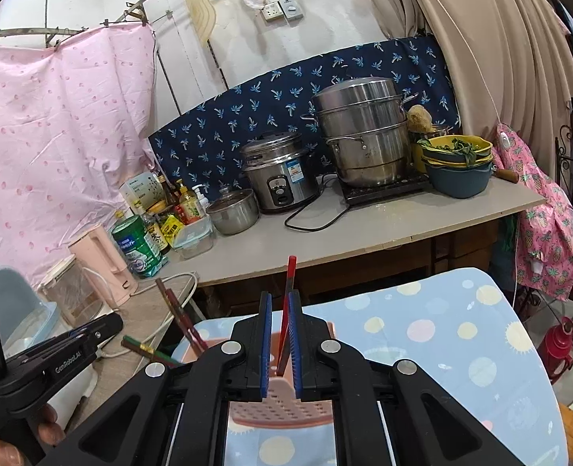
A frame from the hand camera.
From where the camera is, is the spot at (176,102) the more distant one compared to the spot at (391,354)? Return a boolean. true
depth from camera for the spot at (145,158)
(Unit: millimetres) A rough figure will do. Digits only. 1057
distance camera the spot at (325,448)
(Unit: millimetres) A rough figure will do. Digits only. 221
Please report the distance between the lens and the spot at (275,80). (Unit: millimetres) A rough figure will do. Digits only. 886
Which is the closer of the two, the spot at (464,375) or the spot at (158,311)? spot at (464,375)
What's the distance between the spot at (275,80) and the spot at (391,354), in millimetres? A rough figure will do. Digits only. 1021
